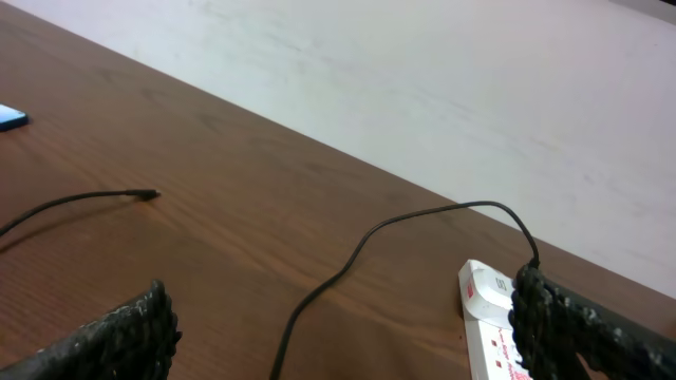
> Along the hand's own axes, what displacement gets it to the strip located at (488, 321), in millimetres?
147 to the right, 181 down and 174 forward
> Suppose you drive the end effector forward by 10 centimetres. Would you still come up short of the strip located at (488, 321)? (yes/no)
yes
